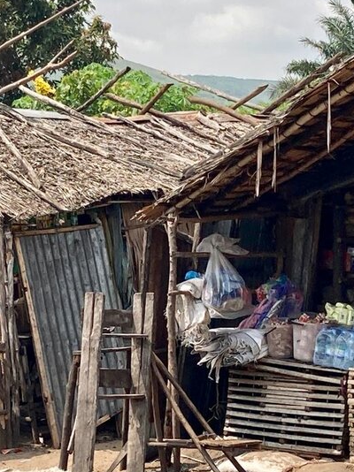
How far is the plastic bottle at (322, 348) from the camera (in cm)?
893.8
